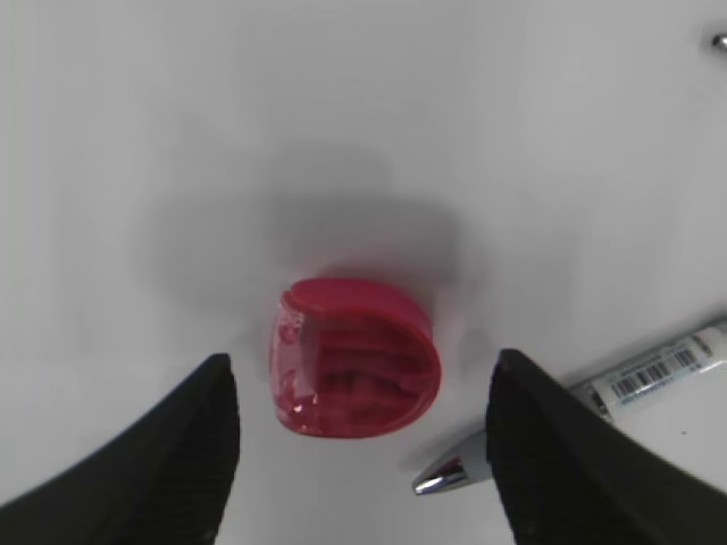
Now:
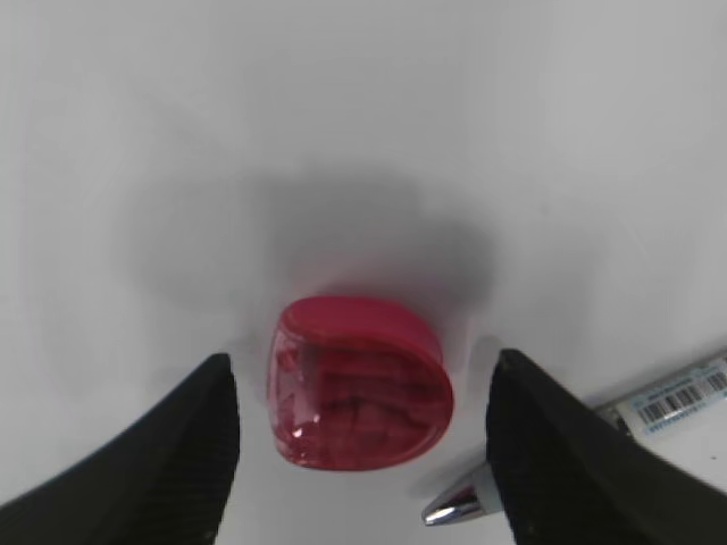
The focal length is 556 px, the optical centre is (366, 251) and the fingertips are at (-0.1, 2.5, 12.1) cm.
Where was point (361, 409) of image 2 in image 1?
[356, 381]
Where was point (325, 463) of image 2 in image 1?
[322, 431]
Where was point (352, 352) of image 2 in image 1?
[349, 328]
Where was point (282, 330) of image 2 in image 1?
[284, 307]
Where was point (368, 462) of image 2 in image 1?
[362, 430]
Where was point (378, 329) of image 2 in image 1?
[373, 306]
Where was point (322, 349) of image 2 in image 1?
[321, 325]
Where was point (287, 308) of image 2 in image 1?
[289, 288]
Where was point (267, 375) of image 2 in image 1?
[269, 350]
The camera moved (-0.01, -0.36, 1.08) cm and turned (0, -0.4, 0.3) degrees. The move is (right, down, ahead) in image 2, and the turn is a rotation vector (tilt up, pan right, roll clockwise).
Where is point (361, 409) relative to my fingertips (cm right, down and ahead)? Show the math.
Same point in image 1: (356, 381)
Lens distortion: small
Without the rotation = (356, 381) rotated by (0, 0.4, -0.3) degrees = (361, 381)
Shift in y = 381 - 409 = -28 px
Pixels from centre = 381 - 251 = 130 px
Depth = (focal length * move down - pixels from centre * move ahead) / shift = (556 * (-0.36) - 130 * 1.08) / (-28) = (-200.16 - 140.4) / (-28) = -340.56 / (-28) = 12.2 cm
Right of the camera = (x - centre x) * depth / focal length = (361 - 366) * 12.2 / 556 = -0.1 cm
Down from the camera = (y - centre y) * depth / focal length = (409 - 251) * 12.2 / 556 = 3.5 cm
From the fingertips = (right, down, depth) - fingertips = (-0.1, 3.5, 12.2) - (-0.1, 2.5, 12.1) = (0.0, 1.0, 0.1) cm
Would the fingertips close on that exact spot? yes
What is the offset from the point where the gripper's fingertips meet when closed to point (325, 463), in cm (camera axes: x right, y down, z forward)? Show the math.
Same point in image 1: (322, 431)
Lens distortion: small
Without the rotation = (322, 431) rotated by (0, 0.4, -0.3) degrees = (327, 431)
Shift in y = 431 - 463 = -32 px
Pixels from centre = 431 - 251 = 180 px
Depth = (focal length * move down - pixels from centre * move ahead) / shift = (556 * (-0.36) - 180 * 1.08) / (-32) = (-200.16 - 194.4) / (-32) = -394.56 / (-32) = 12.3 cm
Right of the camera = (x - centre x) * depth / focal length = (325 - 366) * 12.3 / 556 = -0.9 cm
Down from the camera = (y - centre y) * depth / focal length = (463 - 251) * 12.3 / 556 = 4.7 cm
From the fingertips = (right, down, depth) - fingertips = (-0.9, 4.7, 12.3) - (-0.1, 2.5, 12.1) = (-0.8, 2.2, 0.2) cm
Would the fingertips close on that exact spot? no
